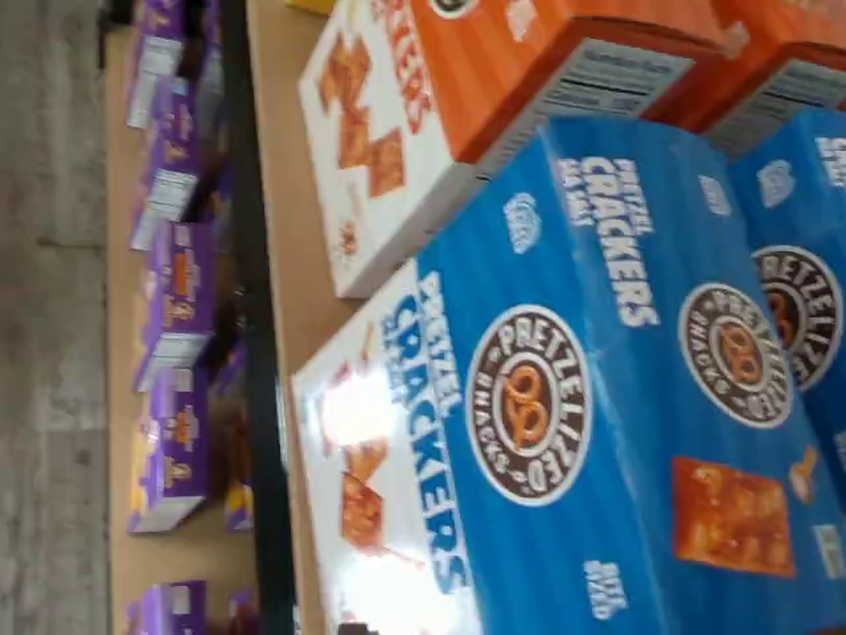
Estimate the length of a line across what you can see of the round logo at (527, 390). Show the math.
Real span ≈ 5.7 cm
Edge pixels: (523, 305), (533, 505)
Span in pixels = √((533 − 523)² + (505 − 305)²) = 200 px
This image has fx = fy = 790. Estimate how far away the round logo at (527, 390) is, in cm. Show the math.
Depth = focal length × real span / span in pixels = 790 × 5.7 / 200 = 22.5 cm
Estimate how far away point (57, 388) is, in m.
1.05
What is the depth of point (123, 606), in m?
0.92
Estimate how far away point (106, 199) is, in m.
1.18
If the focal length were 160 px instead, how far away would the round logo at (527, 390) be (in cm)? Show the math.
Depth = focal length × real span / span in pixels = 160 × 5.7 / 200 = 4.6 cm
